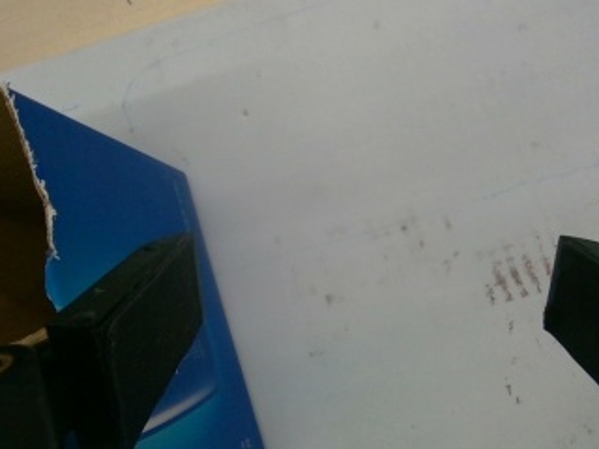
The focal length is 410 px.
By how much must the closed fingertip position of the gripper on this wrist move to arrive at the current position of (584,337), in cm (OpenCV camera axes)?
(4.0, 1.7, -3.2)

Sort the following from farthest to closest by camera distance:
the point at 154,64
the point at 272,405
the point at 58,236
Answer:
the point at 154,64
the point at 272,405
the point at 58,236

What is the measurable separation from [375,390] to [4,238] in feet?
0.864

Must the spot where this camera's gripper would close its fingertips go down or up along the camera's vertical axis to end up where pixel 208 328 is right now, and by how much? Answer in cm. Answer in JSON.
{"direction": "down", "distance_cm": 6.2}

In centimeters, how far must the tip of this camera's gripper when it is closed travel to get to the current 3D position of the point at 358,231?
19.1

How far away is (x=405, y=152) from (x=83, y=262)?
0.221 metres

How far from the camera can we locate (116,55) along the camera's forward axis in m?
0.337

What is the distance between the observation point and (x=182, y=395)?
0.217 metres

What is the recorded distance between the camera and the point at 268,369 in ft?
0.996

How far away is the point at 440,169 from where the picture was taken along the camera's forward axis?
29.4 cm

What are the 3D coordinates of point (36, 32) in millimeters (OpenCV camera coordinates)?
(-224, -165, 363)

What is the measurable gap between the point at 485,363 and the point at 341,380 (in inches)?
4.13

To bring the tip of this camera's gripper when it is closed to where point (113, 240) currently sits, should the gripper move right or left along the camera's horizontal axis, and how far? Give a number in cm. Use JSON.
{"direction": "left", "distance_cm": 10.8}

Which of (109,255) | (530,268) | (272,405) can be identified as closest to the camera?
(109,255)

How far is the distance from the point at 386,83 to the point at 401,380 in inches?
8.75

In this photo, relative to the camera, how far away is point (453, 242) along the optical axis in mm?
289

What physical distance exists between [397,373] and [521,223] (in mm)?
141

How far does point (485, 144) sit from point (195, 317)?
26.4cm

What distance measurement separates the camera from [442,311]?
0.288m

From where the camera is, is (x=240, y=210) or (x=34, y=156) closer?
(x=34, y=156)

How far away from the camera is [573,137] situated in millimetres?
280

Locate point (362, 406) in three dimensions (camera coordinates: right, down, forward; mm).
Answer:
(46, 134, 293)

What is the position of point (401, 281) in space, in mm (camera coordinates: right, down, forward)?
(75, 42, 293)

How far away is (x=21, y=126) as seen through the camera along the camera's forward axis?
166 millimetres

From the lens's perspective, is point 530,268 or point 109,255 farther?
point 530,268

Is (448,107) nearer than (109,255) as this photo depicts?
No

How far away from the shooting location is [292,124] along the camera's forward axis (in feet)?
1.026
